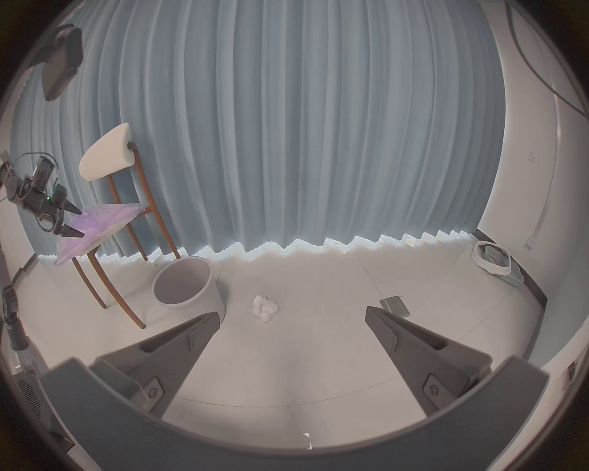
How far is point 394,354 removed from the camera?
2.52 inches

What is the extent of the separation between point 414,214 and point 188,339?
46.43 inches

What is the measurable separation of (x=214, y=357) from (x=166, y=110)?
1.048 metres

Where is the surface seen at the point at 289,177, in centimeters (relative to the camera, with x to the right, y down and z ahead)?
(-1.9, -27.2, 72.5)

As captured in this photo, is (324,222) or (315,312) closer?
(315,312)

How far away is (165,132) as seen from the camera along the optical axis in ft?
1.744

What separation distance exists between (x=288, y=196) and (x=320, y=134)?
32.7 centimetres

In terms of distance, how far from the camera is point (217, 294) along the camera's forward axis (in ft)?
1.727

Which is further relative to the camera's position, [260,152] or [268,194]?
[268,194]

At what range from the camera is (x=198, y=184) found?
2.145 ft

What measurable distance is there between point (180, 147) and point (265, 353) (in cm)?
96.4

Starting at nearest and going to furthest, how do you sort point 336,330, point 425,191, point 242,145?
point 336,330 < point 242,145 < point 425,191

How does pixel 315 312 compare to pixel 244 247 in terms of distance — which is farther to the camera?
pixel 244 247

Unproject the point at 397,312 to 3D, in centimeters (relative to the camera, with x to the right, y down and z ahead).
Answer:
(44.7, 32.9, 56.7)

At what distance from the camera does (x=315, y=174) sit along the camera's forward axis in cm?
75.1

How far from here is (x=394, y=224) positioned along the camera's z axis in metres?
0.919

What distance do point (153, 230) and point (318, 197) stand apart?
965 mm

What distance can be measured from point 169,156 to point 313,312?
0.957m

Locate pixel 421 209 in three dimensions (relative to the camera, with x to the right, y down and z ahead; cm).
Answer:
(82.9, -16.3, 85.2)

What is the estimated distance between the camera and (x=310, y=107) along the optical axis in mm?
592

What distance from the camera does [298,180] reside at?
79.2 cm

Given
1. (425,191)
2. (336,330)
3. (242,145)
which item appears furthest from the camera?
(425,191)

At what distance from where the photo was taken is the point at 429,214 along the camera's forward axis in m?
0.852
